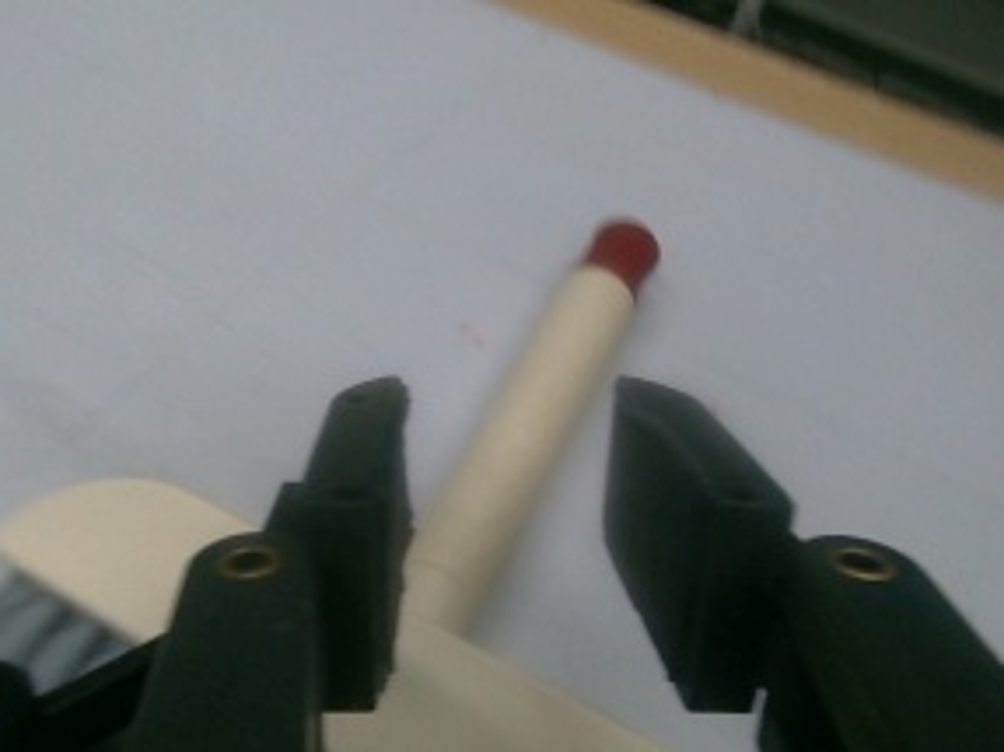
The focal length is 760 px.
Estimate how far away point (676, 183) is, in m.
0.26
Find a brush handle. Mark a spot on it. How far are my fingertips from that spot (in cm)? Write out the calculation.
Where the fingertips would meet: pixel (506, 463), depth ≈ 11.2 cm
Brush handle: pixel (529, 421), depth ≈ 18.8 cm
Forward = object depth - fingertip depth = 18.8 - 11.2 = 7.6 cm
Right of the fingertips ≈ 1.2 cm
Down from the fingertips ≈ -0.6 cm
Total distance = √(forward² + right² + down²) = √(7.6² + 1.2² + (-0.6)²) = 7.7 cm
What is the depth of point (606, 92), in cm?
28.5
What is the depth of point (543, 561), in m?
0.17
